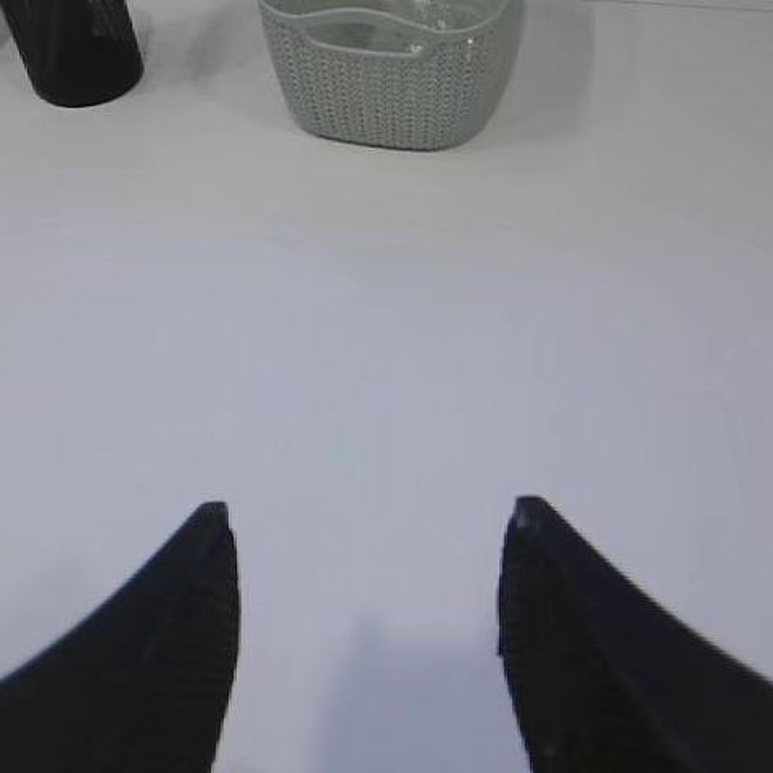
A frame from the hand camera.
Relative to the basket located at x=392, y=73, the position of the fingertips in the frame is lower.
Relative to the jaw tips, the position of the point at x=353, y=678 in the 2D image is lower.
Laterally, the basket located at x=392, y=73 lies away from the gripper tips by 2.4 centimeters to the right.
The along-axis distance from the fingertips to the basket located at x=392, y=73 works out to 39.2 centimeters.
